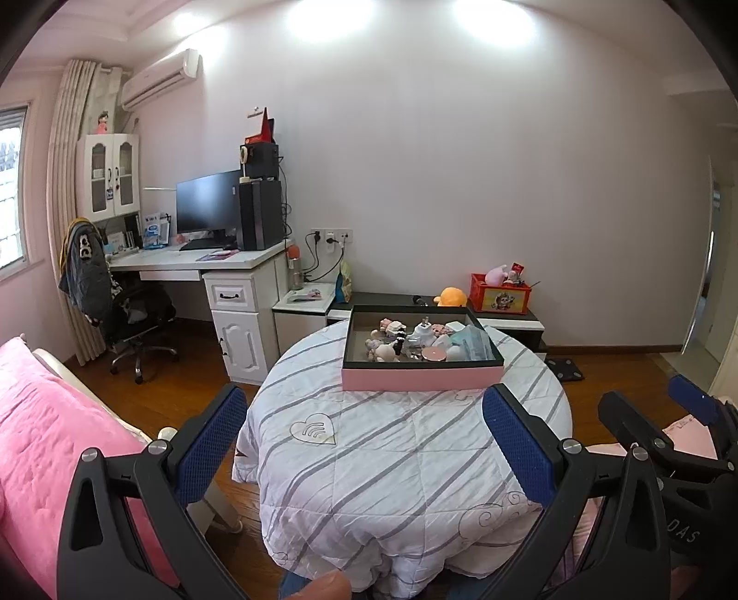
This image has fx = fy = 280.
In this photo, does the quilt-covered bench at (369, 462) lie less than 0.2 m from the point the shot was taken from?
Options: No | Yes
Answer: No
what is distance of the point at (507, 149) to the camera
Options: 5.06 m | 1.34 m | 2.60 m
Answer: 1.34 m
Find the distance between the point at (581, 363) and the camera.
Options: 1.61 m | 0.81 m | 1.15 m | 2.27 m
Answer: 1.61 m
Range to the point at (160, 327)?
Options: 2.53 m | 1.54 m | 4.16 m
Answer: 1.54 m
